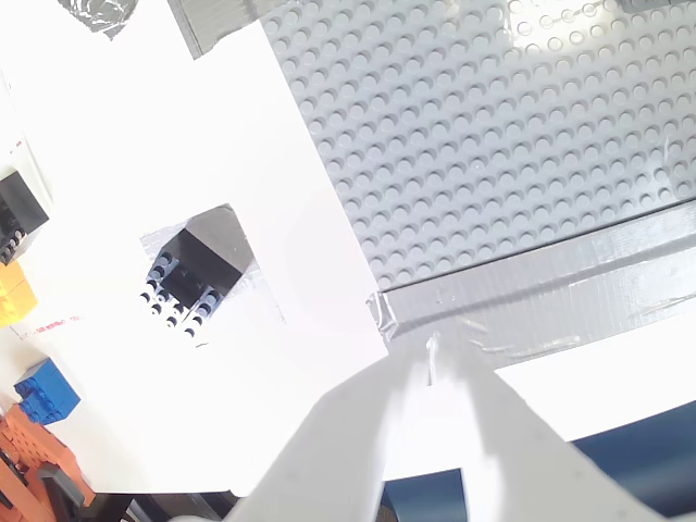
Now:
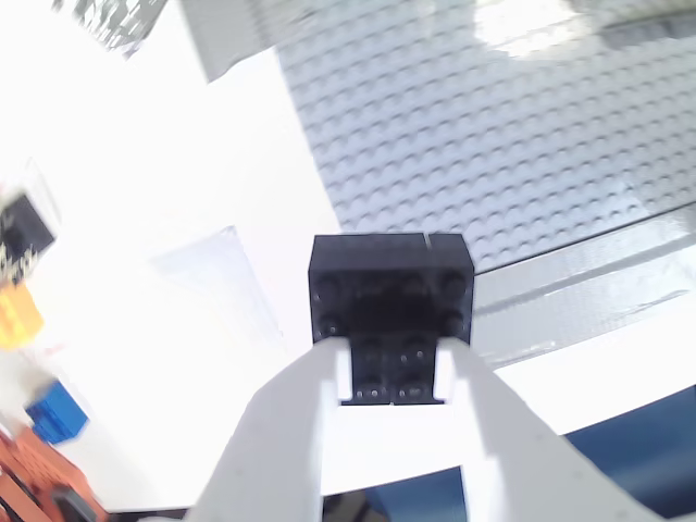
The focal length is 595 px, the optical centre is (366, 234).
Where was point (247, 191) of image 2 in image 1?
[242, 169]
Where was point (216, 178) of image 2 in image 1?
[210, 155]
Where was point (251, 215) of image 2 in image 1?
[247, 195]
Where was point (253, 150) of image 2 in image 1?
[248, 124]
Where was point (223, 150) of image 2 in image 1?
[216, 124]
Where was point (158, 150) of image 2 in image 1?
[149, 126]
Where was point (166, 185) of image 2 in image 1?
[158, 163]
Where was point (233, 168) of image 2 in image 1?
[227, 143]
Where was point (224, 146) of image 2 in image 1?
[217, 120]
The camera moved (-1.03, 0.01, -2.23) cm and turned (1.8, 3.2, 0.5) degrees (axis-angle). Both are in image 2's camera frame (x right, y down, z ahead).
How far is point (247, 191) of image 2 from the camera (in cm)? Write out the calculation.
Match in image 1: (242, 169)
Lens distortion: small
Corrected for the turn = (242, 169) rotated by (-1.8, -3.2, -0.5) degrees = (207, 188)
Shift in x = 207 - 247 = -40 px
Pixels from centre = 207 - 366 = -159 px
Depth = (focal length * move right - pixels from centre * move ahead) / shift = (595 * (-1.03) - (-159) * (-2.23)) / (-40) = (-612.85 - 354.57) / (-40) = -967.42 / (-40) = 24.2 cm
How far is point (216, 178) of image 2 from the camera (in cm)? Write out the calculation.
Match in image 1: (210, 155)
Lens distortion: small
Corrected for the turn = (210, 155) rotated by (-1.8, -3.2, -0.5) degrees = (174, 174)
Shift in x = 174 - 216 = -42 px
Pixels from centre = 174 - 366 = -192 px
Depth = (focal length * move right - pixels from centre * move ahead) / shift = (595 * (-1.03) - (-192) * (-2.23)) / (-42) = (-612.85 - 428.16) / (-42) = -1041.01 / (-42) = 24.8 cm
